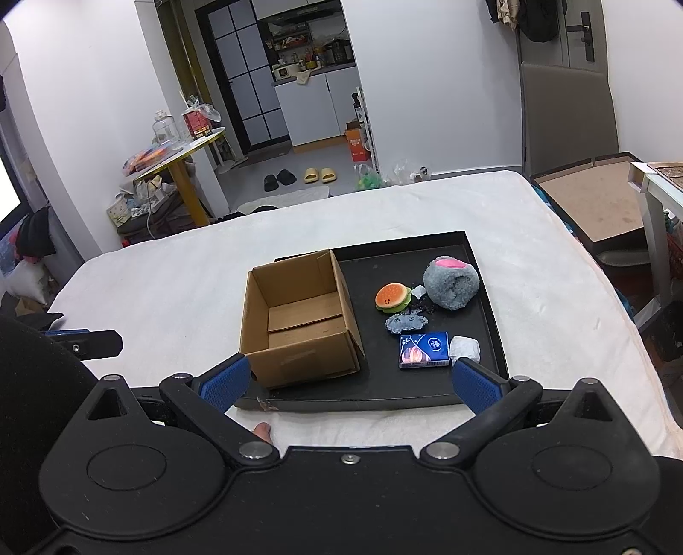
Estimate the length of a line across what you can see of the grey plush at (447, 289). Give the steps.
Real span: about 6.5 cm
Opposite edges: (441, 306), (456, 268)
Span in pixels = sqrt((456 - 441)^2 + (306 - 268)^2) = 41 px
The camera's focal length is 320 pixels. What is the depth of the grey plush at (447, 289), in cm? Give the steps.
Depth = focal length * real span / span in pixels = 320 * 6.5 / 41 = 50.7 cm
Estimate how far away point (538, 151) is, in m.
0.79
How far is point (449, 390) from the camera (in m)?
0.41
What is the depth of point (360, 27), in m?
1.24
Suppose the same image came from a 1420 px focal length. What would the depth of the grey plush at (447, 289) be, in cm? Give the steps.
Depth = focal length * real span / span in pixels = 1420 * 6.5 / 41 = 225.1 cm
